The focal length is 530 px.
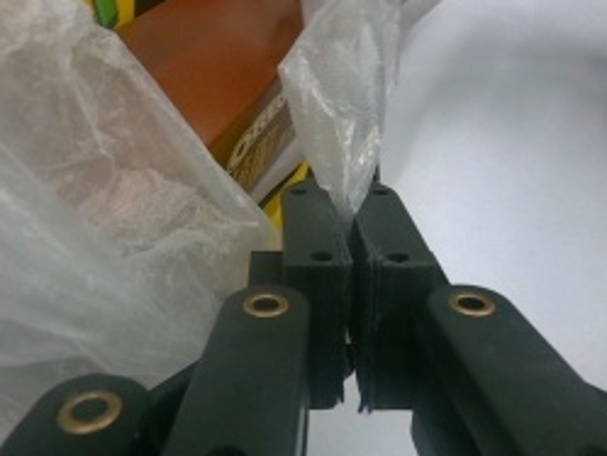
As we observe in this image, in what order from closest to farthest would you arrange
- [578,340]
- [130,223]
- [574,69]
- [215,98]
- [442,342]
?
[442,342] < [130,223] < [215,98] < [578,340] < [574,69]

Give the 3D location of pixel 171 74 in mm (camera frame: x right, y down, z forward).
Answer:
(-36, -42, 147)

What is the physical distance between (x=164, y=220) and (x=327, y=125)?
4.0 cm

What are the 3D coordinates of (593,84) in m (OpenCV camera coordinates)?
(0.198, -0.098, 0.363)

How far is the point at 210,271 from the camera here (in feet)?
0.373

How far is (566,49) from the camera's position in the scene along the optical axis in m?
0.391

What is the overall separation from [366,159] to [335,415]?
8.0 cm

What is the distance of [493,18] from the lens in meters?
0.399

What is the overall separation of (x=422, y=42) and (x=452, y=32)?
0.036 meters

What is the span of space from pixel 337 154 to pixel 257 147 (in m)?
0.062

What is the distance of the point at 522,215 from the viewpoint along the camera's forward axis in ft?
0.786

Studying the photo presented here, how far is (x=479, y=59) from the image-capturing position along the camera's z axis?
1.126ft

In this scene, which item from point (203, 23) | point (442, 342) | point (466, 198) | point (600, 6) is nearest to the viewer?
point (442, 342)

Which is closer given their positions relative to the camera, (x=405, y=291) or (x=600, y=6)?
(x=405, y=291)

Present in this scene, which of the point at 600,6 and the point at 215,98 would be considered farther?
the point at 600,6

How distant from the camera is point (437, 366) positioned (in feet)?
0.224

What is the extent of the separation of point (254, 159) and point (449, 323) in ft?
0.355

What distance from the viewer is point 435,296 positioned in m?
0.077

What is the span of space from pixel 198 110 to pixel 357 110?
0.045 metres

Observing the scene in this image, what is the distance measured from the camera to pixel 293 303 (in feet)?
0.243

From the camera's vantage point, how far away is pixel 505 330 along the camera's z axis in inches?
2.71

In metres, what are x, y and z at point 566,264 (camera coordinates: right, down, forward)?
(0.112, 0.016, 0.224)

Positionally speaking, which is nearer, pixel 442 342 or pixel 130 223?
pixel 442 342
